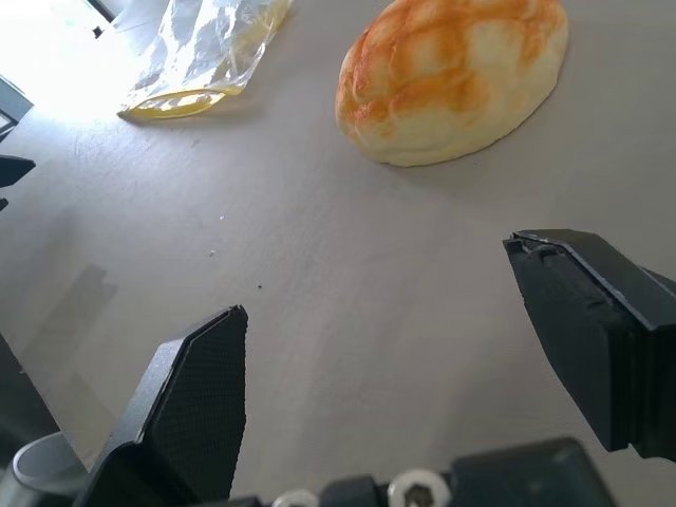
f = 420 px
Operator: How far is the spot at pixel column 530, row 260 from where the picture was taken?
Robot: 8.2 centimeters.
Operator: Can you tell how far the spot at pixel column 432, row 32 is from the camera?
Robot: 14.9 centimeters.
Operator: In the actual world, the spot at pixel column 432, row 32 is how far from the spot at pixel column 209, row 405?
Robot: 14.2 centimeters.
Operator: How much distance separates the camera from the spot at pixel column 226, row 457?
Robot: 7.9 centimeters.
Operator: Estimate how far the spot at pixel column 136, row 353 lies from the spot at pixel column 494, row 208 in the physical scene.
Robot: 17.5 centimeters.
